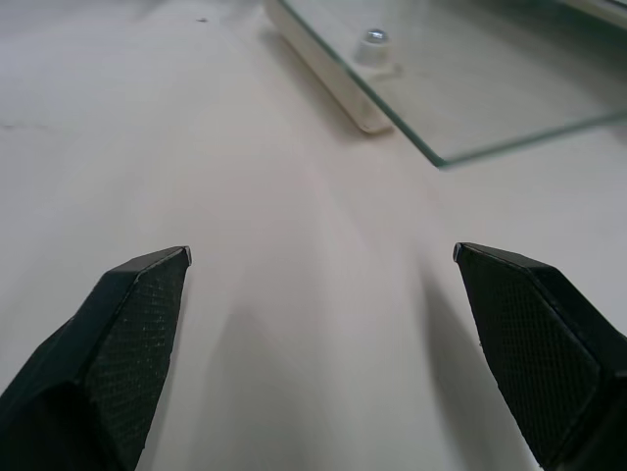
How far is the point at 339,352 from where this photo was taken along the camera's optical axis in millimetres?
102

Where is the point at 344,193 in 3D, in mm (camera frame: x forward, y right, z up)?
(142, 13, 14)

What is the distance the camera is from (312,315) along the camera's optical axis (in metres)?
0.109

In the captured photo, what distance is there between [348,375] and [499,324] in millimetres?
38

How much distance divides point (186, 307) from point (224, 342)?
0.016 meters

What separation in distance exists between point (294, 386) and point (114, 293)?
1.97 inches

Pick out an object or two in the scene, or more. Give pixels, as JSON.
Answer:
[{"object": "door", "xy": [470, 78]}]

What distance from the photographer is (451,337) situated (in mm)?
103

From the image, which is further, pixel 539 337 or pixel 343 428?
pixel 343 428

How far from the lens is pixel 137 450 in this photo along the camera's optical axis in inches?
2.69

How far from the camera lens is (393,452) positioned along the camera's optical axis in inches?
3.39

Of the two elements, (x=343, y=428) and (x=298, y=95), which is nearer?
(x=343, y=428)

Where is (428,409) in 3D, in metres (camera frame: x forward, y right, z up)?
(0.091, 0.028, -0.042)

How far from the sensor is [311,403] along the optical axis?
0.307 feet

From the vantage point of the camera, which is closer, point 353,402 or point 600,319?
point 600,319

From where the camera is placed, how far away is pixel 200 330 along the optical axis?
0.106 metres

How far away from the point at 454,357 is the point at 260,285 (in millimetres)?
57

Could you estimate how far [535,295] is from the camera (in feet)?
0.227
